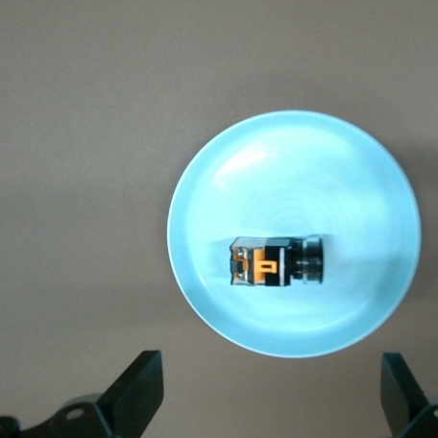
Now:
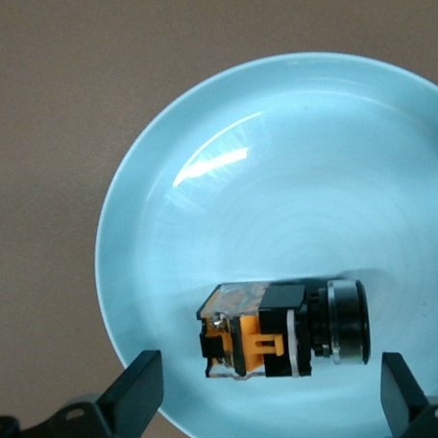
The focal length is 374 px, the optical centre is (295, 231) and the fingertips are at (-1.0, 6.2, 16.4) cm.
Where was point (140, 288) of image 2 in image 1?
[190, 236]
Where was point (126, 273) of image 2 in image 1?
[183, 225]
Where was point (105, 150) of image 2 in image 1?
[175, 150]
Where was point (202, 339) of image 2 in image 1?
[230, 262]
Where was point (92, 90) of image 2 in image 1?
[173, 115]
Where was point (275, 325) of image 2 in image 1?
[273, 255]
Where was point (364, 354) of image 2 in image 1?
[320, 278]
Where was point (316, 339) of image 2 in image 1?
[295, 266]
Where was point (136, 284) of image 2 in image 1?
[188, 233]
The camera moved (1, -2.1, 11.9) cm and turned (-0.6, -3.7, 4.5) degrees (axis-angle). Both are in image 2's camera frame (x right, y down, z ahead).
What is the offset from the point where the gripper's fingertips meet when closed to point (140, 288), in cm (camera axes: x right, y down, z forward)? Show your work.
Match in image 1: (190, 236)
Lens distortion: small
Corrected for the turn = (190, 236) rotated by (0.6, 3.7, -4.5) degrees = (216, 239)
Disparity in x = 216 - 140 = 76 px
Pixels from centre = 216 - 295 = -79 px
Depth = (focal length × move right - pixels from centre × move ahead) / disparity = (374 × 1 - (-79) × 11.9) / 76 = (374 - (-940.1)) / 76 = 1314.1 / 76 = 17.3 cm
Right of the camera = (x - centre x) × depth / focal length = (140 - 295) × 17.3 / 374 = -7.2 cm
Down from the camera = (y - centre y) × depth / focal length = (288 - 231) × 17.3 / 374 = 2.6 cm
Offset = (right, down, depth) - fingertips = (-7.2, 2.6, 17.3) - (-1.0, 6.2, 16.4) = (-6.2, -3.6, 0.9) cm
Between the fingers? no
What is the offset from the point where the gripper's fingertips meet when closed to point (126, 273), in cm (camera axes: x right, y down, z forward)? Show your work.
Match in image 1: (183, 225)
Lens distortion: small
Corrected for the turn = (183, 225) rotated by (0.6, 3.7, -4.5) degrees = (209, 229)
Disparity in x = 209 - 126 = 83 px
Pixels from centre = 209 - 295 = -86 px
Depth = (focal length × move right - pixels from centre × move ahead) / disparity = (374 × 1 - (-86) × 11.9) / 83 = (374 - (-1023.4)) / 83 = 1397.4 / 83 = 16.8 cm
Right of the camera = (x - centre x) × depth / focal length = (126 - 295) × 16.8 / 374 = -7.6 cm
Down from the camera = (y - centre y) × depth / focal length = (273 - 231) × 16.8 / 374 = 1.9 cm
Offset = (right, down, depth) - fingertips = (-7.6, 1.9, 16.8) - (-1.0, 6.2, 16.4) = (-6.6, -4.3, 0.4) cm
Between the fingers? no
